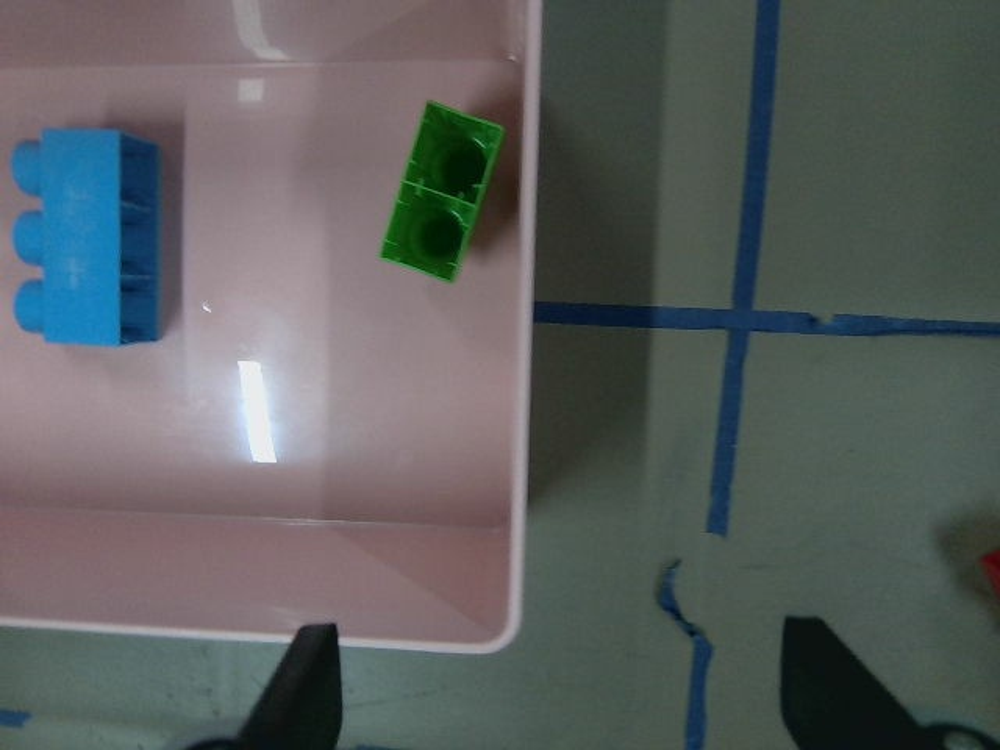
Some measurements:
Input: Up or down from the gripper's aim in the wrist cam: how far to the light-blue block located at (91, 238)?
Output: 10.0 centimetres up
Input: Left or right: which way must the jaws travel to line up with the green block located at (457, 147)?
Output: Left
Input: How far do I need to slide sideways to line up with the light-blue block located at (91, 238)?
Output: 19.3 centimetres left
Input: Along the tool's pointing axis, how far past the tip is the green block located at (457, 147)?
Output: 16.8 centimetres
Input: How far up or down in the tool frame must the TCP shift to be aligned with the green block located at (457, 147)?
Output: 13.8 centimetres up
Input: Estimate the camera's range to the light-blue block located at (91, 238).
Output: 31.8 centimetres
